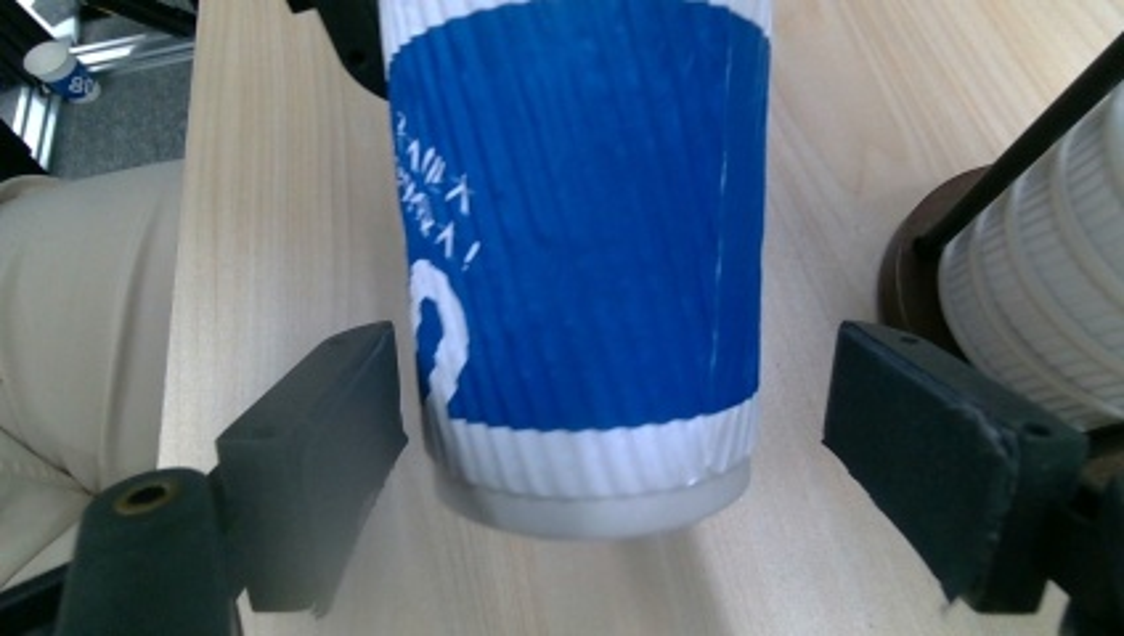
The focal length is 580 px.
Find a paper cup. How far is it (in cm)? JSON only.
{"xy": [579, 107], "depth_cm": 7.0}
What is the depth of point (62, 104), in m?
1.209
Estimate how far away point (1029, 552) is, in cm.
6.5
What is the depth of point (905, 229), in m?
0.182
